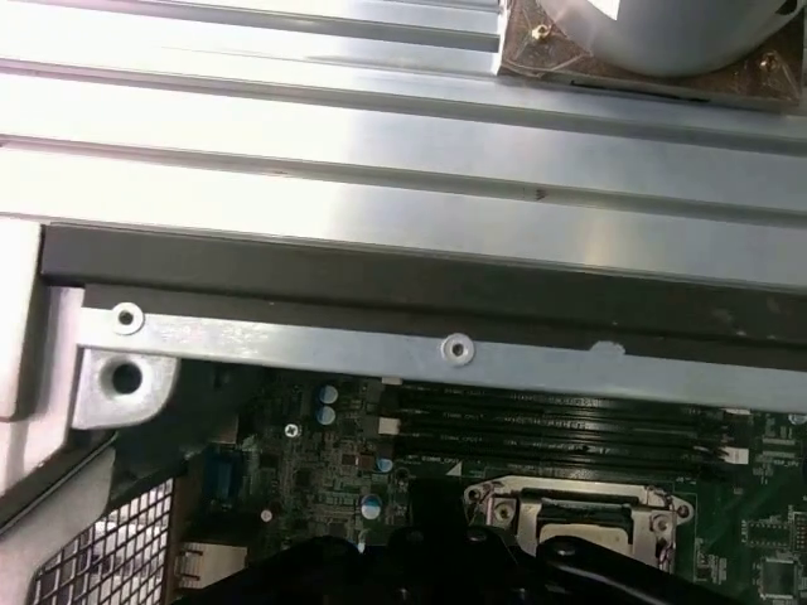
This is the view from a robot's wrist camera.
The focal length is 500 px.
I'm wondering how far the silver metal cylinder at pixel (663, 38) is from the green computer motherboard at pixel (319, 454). My estimate is 24.9 cm.
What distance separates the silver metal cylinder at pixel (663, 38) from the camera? Somewhere near 23.3 cm.
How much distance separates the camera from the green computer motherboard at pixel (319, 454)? Depth: 21.9 cm.
